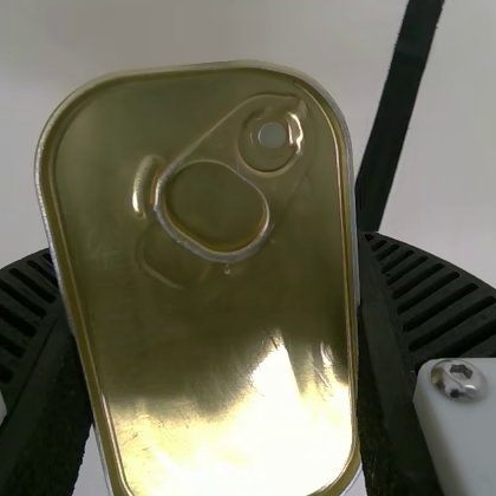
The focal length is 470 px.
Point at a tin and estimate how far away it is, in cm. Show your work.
Location: (232, 383)
Edges: (61, 290), (356, 275)
Span in the image = √((356 − 61)² + (290 − 275)²) = 295 px
True span ≈ 5.5 cm
Depth = focal length × true span / span in the image = 470 × 5.5 / 295 = 8.8 cm
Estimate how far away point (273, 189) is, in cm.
8.6
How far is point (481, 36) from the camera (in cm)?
24.2
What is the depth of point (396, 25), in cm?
23.2
